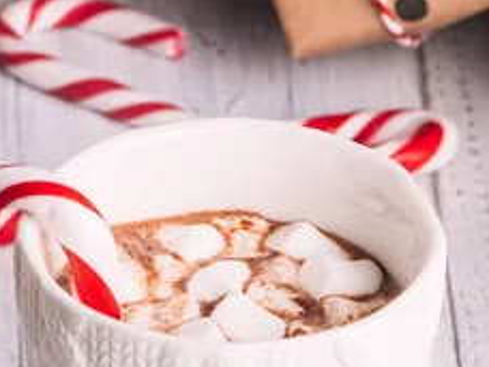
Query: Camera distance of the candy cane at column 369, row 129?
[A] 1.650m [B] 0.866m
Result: B
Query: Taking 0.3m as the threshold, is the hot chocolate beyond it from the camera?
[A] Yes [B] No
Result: A
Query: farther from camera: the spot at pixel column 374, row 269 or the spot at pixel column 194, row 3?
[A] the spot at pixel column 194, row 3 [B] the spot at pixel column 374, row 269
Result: A
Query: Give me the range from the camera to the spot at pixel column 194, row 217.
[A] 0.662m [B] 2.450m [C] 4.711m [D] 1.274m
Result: A
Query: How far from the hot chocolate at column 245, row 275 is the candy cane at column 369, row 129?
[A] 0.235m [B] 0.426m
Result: A
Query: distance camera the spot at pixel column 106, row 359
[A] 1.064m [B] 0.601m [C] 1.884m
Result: B
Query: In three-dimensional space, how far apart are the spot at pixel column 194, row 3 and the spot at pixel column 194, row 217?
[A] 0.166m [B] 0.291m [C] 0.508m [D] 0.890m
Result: B
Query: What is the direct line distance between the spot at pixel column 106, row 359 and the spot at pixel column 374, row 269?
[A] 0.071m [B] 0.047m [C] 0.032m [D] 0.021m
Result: A
